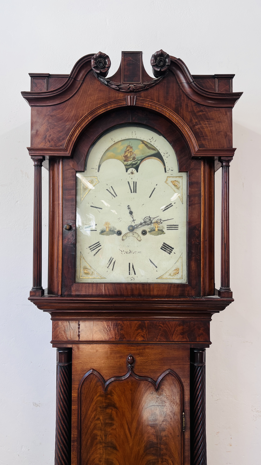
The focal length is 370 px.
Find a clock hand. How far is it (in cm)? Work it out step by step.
Location: (147, 222)
Edges: (127, 228), (173, 218)
Size in the image = sqrt((173 - 127)^2 + (228 - 218)^2) = 47 px
Physical size ≈ 14.3 cm
Distance from the camera = focal length * physical size / size in the image = 370 * 14.3 / 47 = 112.6 cm
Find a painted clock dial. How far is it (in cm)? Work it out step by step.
Location: (131, 210)
Edges: (130, 282), (131, 125)
Size in the image = sqrt((131 - 130)^2 + (282 - 125)^2) = 157 px
Physical size ≈ 48.0 cm
Distance from the camera = focal length * physical size / size in the image = 370 * 48.0 / 157 = 113.1 cm
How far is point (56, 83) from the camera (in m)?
1.12
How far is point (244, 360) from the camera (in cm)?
140.8
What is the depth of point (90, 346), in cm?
113.6
